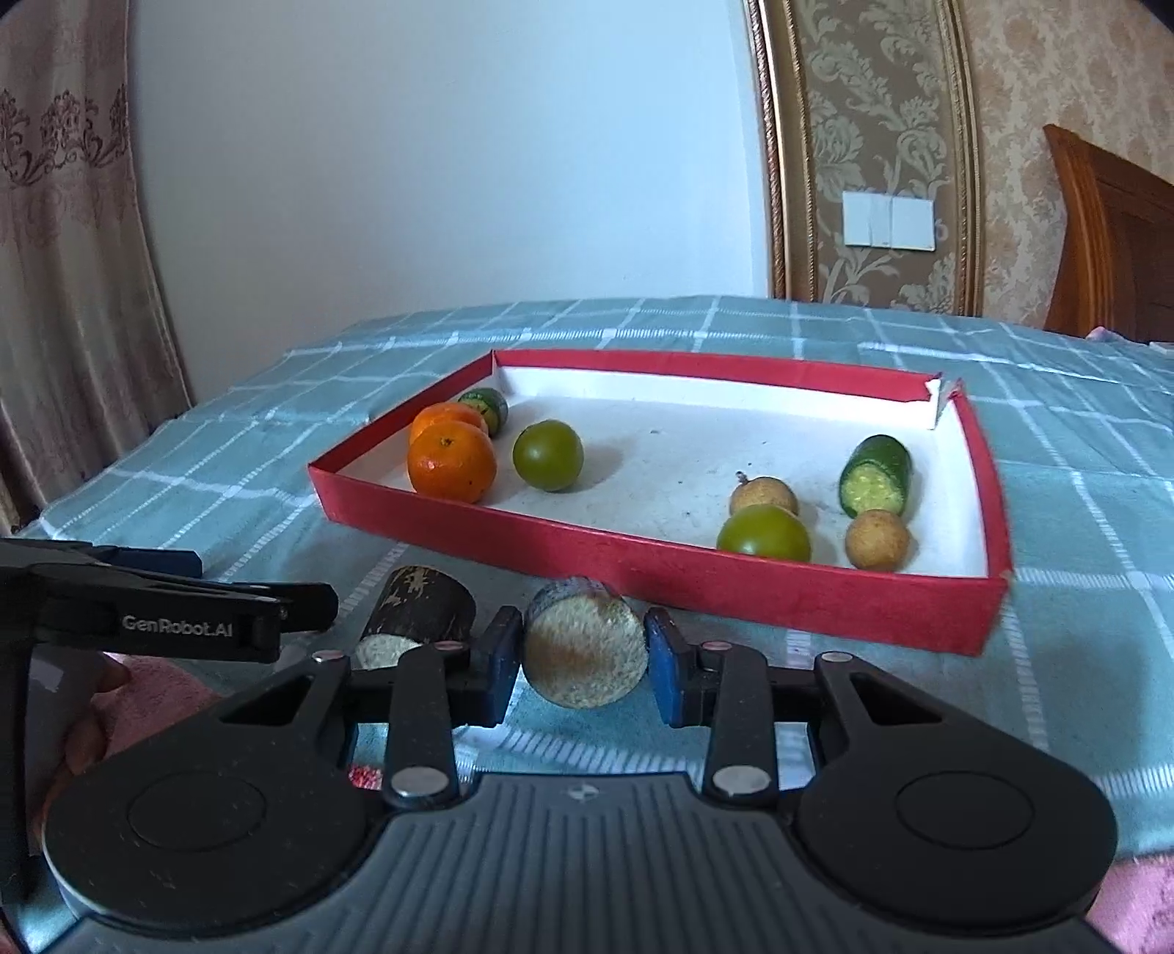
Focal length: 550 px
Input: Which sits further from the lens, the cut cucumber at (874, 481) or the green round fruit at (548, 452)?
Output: When the green round fruit at (548, 452) and the cut cucumber at (874, 481) are compared by camera distance, the farther is the green round fruit.
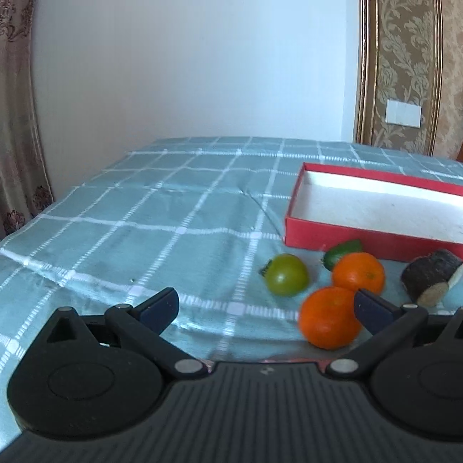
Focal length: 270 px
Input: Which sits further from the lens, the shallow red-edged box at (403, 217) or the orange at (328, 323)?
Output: When the orange at (328, 323) and the shallow red-edged box at (403, 217) are compared by camera distance, the farther is the shallow red-edged box.
